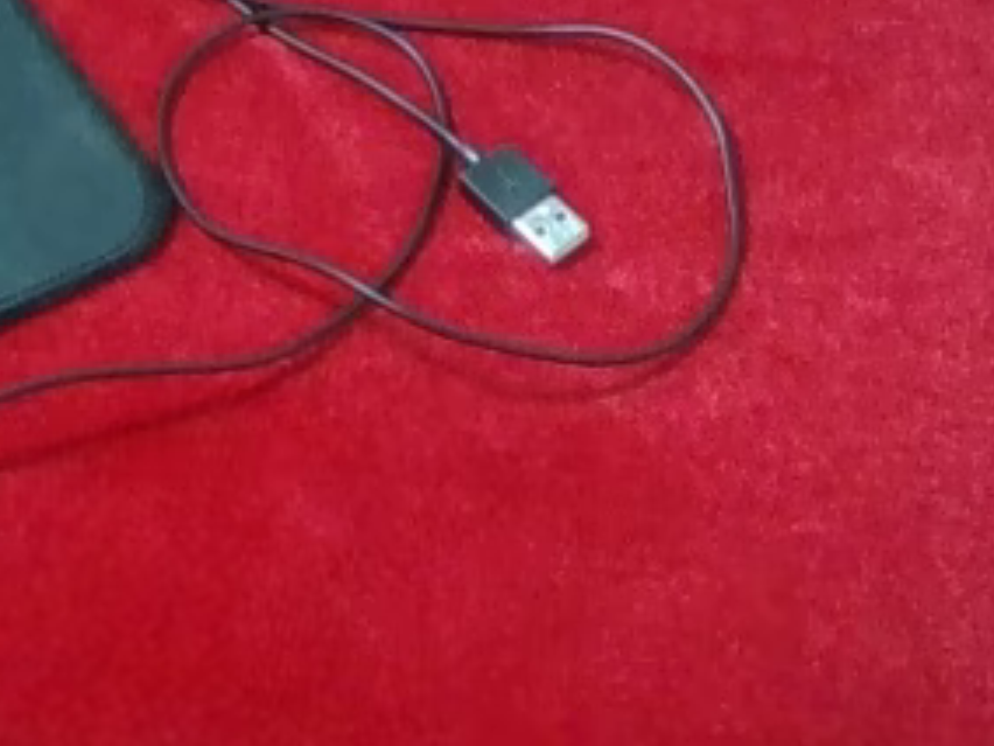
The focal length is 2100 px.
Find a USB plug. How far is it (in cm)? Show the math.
Position in the image: (509, 190)
Endpoints: (479, 159), (573, 253)
Apparent size = √((573 - 479)² + (253 - 159)²) = 133 px
True size ≈ 3.1 cm
Distance from the camera = focal length · true size / apparent size = 2100 · 3.1 / 133 = 48.9 cm
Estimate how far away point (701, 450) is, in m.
0.422
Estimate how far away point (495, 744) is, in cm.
38.5
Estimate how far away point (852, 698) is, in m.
0.386
